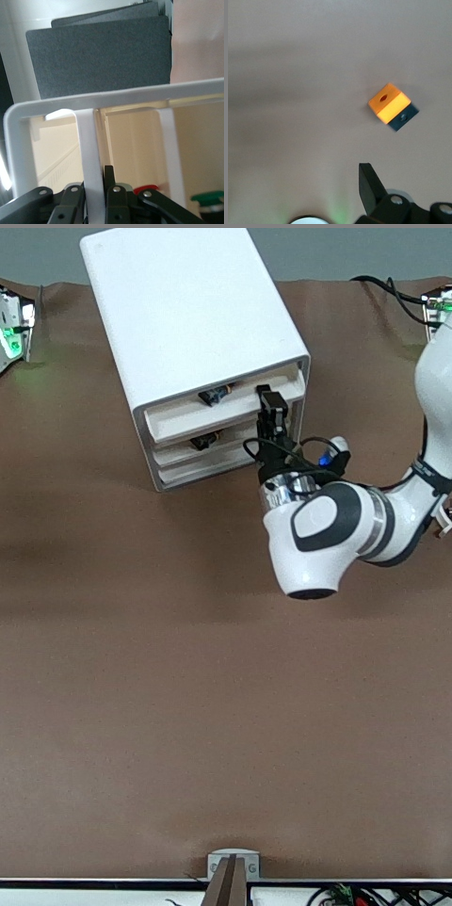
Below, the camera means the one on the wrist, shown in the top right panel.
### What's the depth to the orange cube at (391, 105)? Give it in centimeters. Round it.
roughly 48cm

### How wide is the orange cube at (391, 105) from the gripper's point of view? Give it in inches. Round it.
roughly 4in

